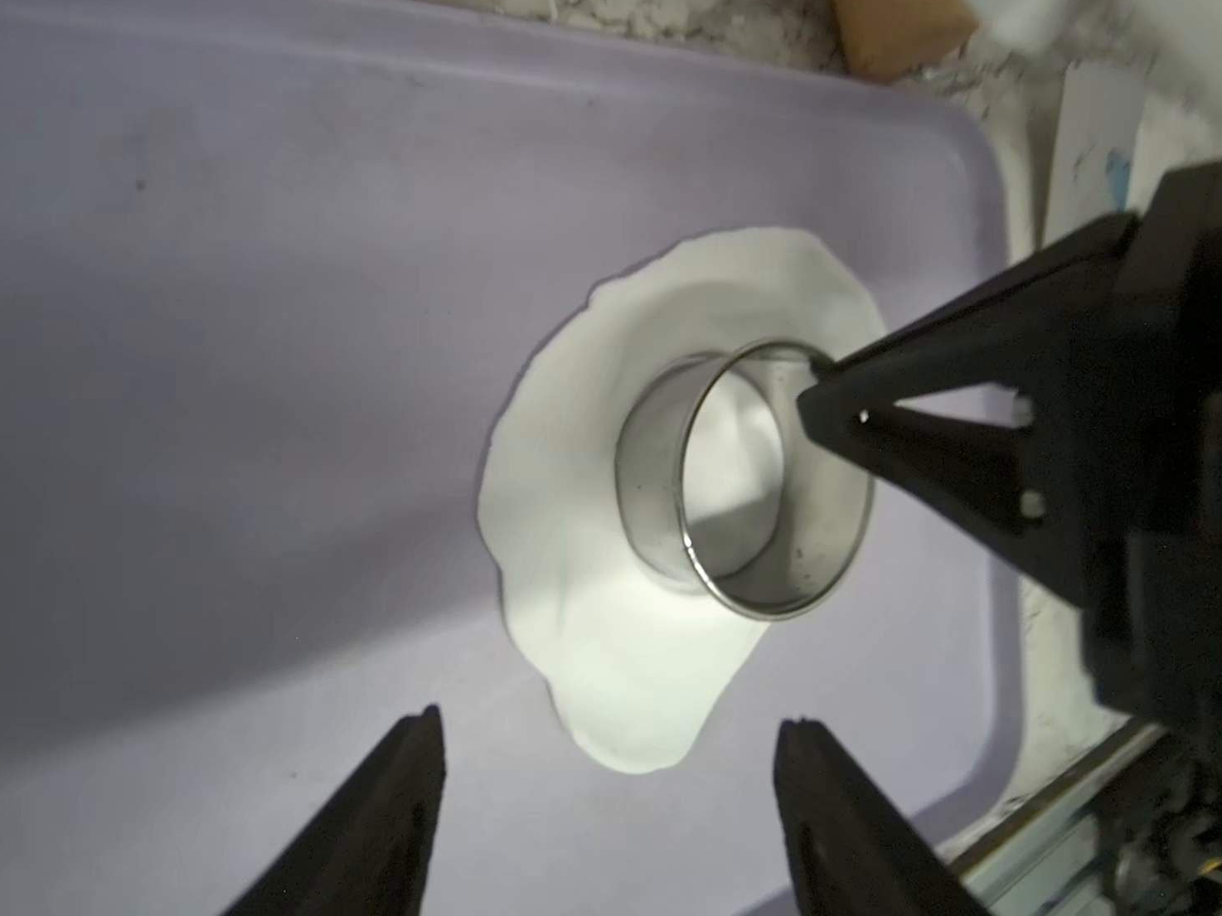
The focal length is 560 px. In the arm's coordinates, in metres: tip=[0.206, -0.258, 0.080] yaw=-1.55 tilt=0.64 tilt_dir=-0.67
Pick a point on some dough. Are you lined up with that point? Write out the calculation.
Dough: pixel (636, 648)
Where the gripper would land if it went straight down: (505, 623)
Gap right in the image ≈ 0.041 m
Gap up in the image ≈ -0.013 m
Image right, in the arm's axes = (cos(yaw), sin(yaw)) = (cos(-1.55), sin(-1.55)) = (0.021, -1.000)
Image up, in the arm's axes = (-sin(yaw), cos(yaw)) = (1.000, 0.021)
Move = gap right × image right + gap up × image up = 0.041 × (0.021, -1.000) + (-0.013) × (1.000, 0.021) = (-0.012, -0.041) m
Target = tip + move = (0.206, -0.258) + (-0.012, -0.041) = (0.194, -0.299) m
Distance to move = √((-0.012)² + (-0.041)²) = 0.043 m
Lined up (within 0.02 m)? 0.043 ≥ 0.02, so no
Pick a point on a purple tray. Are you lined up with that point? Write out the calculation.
Purple tray: pixel (210, 223)
Where the gripper would land if it went straight down: (505, 623)
Gap right in the image ≈ -0.068 m
Gap up in the image ≈ 0.094 m
Image right, in the arm's axes = (cos(yaw), sin(yaw)) = (cos(-1.55), sin(-1.55)) = (0.021, -1.000)
Image up, in the arm's axes = (-sin(yaw), cos(yaw)) = (1.000, 0.021)
Move = gap right × image right + gap up × image up = -0.068 × (0.021, -1.000) + 0.094 × (1.000, 0.021) = (0.093, 0.070) m
Target = tip + move = (0.206, -0.258) + (0.093, 0.070) = (0.299, -0.188) m
Distance to move = √(0.093² + 0.070²) = 0.116 m
Lined up (within 0.02 m)? 0.116 ≥ 0.02, so no
